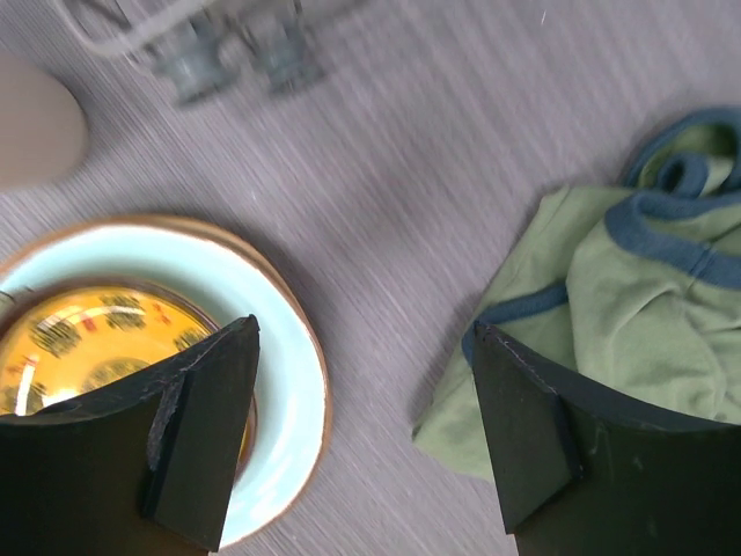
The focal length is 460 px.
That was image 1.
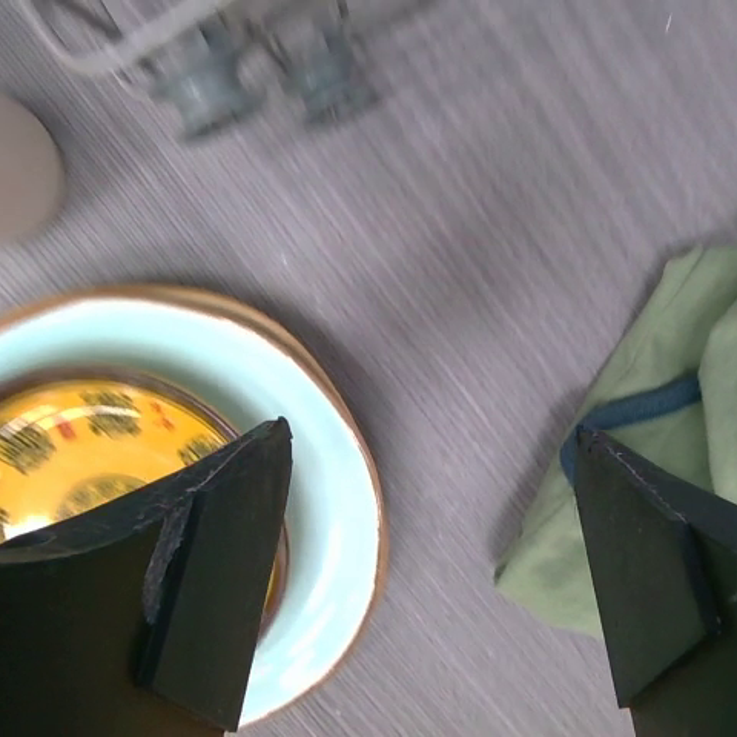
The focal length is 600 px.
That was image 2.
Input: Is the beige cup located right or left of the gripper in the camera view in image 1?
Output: Left.
